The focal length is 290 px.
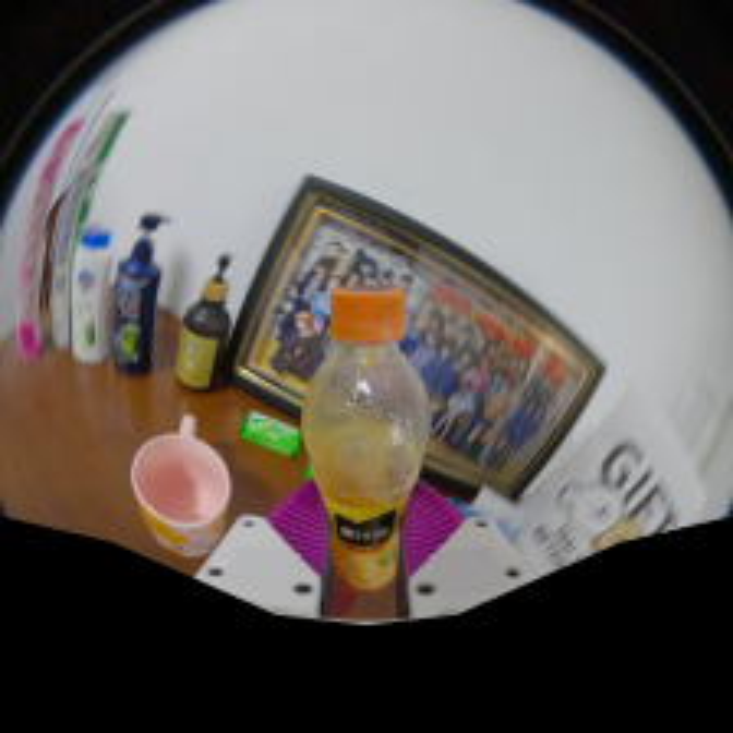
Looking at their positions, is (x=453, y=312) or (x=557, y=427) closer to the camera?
(x=453, y=312)

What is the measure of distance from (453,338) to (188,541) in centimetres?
42.3

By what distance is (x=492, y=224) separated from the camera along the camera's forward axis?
407 millimetres

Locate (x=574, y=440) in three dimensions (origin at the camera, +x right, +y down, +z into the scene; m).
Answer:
(0.493, 0.180, 0.532)

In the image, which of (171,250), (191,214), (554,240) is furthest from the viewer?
(171,250)

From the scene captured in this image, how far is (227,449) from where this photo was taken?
0.34 m

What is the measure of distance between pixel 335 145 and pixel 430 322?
1.145ft

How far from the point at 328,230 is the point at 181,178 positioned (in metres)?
0.40

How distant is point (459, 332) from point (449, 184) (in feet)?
0.82

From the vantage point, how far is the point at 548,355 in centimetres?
42.3

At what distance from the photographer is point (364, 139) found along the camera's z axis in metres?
0.37

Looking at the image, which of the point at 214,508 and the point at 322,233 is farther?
the point at 322,233

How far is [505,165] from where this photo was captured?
361 mm

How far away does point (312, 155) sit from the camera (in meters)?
0.39

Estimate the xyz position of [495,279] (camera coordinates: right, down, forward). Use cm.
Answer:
(18.4, -12.3, 37.1)

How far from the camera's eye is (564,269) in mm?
415

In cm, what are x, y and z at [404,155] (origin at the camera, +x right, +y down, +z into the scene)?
(6.0, -35.0, 37.9)

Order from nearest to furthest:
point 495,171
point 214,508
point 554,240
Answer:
point 214,508 < point 495,171 < point 554,240

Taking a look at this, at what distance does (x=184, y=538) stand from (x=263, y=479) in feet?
0.56

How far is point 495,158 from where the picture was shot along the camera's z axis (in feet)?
1.18

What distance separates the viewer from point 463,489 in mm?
483

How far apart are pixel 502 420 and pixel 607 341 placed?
0.32 meters

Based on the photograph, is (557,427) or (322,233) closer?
(322,233)
